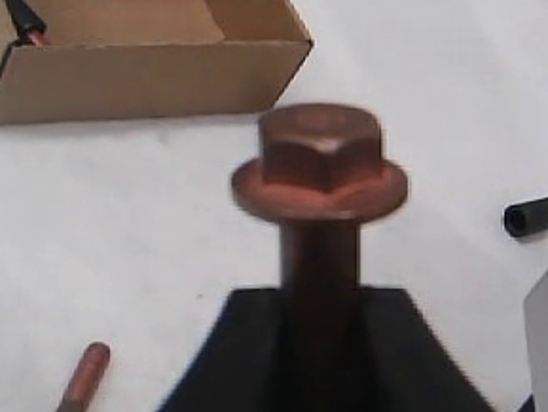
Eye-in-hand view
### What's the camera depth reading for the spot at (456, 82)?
57.6 centimeters, roughly.

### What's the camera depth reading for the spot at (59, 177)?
39.6 centimeters, roughly.

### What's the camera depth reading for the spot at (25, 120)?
40.0 centimeters, roughly.

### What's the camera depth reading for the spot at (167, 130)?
44.1 centimeters, roughly.

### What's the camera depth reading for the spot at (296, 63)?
45.3 centimeters, roughly.

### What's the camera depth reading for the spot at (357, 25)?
56.7 centimeters, roughly.

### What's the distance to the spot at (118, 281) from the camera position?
It's about 37.9 centimeters away.

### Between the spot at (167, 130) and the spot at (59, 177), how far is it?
That's roughly 6.4 centimeters.

